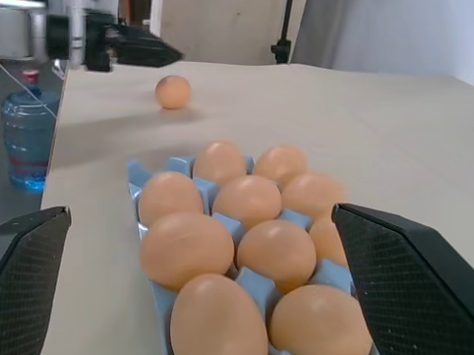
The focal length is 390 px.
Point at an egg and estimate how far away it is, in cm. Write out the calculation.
Location: (219, 339)
Edges: (170, 337), (266, 337)
Size in pixels = 266 - 170 = 96 px
Physical size ≈ 4.0 cm
Distance from the camera = focal length * physical size / size in pixels = 390 * 4.0 / 96 = 16.2 cm
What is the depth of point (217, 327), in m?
0.156
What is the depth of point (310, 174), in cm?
27.3
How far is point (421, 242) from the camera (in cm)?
7.2
